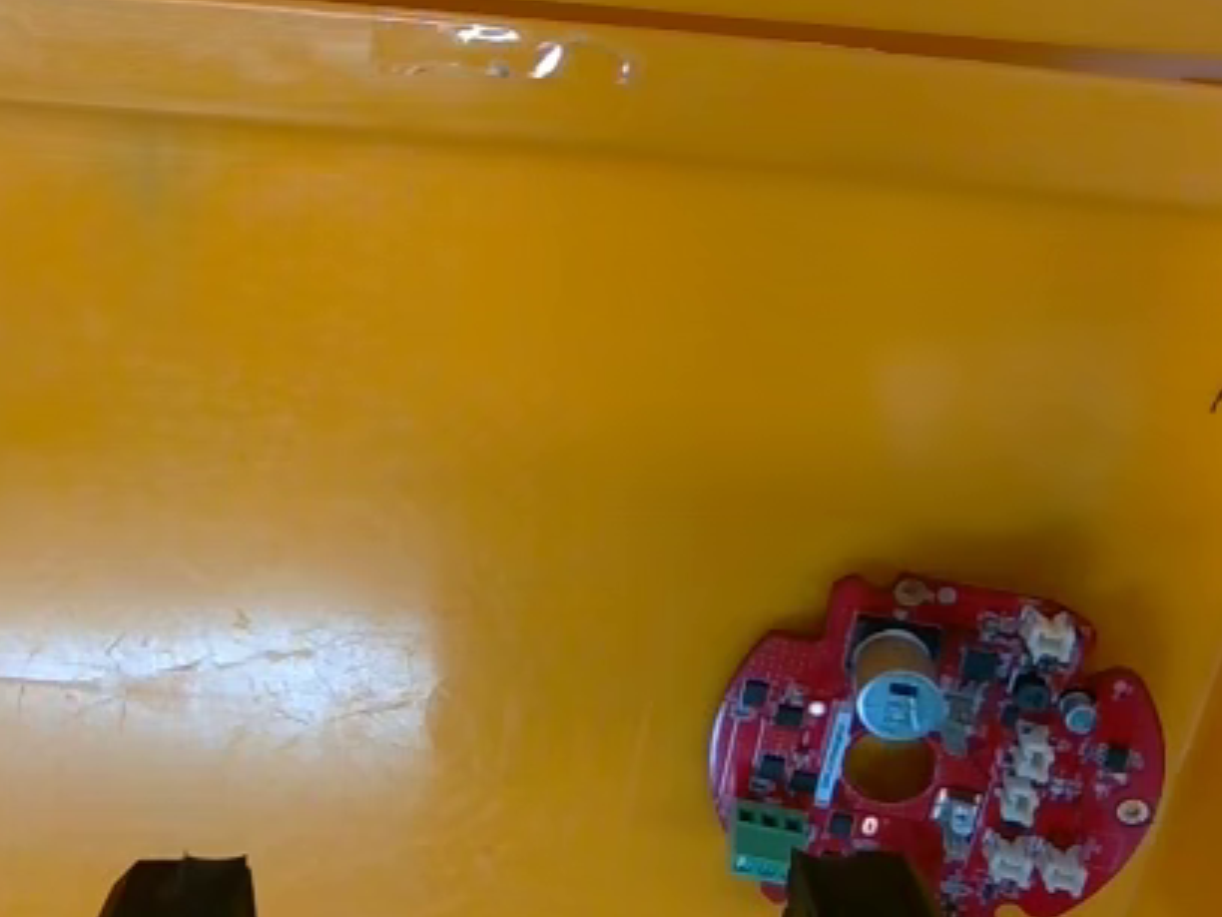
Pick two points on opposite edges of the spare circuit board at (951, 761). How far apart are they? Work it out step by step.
Actual span ≈ 9.2 cm
Opposite edges: (715, 709), (1157, 807)
Span in the image = √((1157 − 715)² + (807 − 709)²) = 453 px
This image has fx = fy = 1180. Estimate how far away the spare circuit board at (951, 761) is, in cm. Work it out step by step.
Depth = focal length × actual span ÷ span in the image = 1180 × 9.2 ÷ 453 = 24.0 cm
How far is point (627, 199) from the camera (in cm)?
21.2
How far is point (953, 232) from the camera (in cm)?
21.4
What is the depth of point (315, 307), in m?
0.22
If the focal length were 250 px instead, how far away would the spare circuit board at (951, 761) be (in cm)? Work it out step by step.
Depth = focal length × actual span ÷ span in the image = 250 × 9.2 ÷ 453 = 5.1 cm
